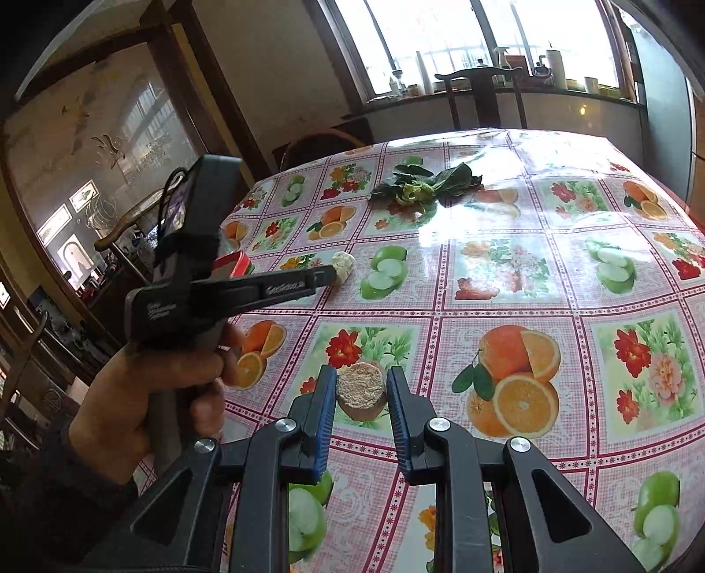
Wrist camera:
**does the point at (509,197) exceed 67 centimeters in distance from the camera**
No

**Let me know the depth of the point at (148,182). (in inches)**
I'd say 43.5 inches.

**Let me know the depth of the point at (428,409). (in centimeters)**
The camera is 8.9 centimeters from the point at (428,409).

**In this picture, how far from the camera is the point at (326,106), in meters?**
The camera is 1.422 meters from the point at (326,106).

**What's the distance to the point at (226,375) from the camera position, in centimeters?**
Depth: 16.2 centimeters.

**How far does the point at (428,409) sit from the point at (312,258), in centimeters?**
They're about 30.6 centimeters apart.

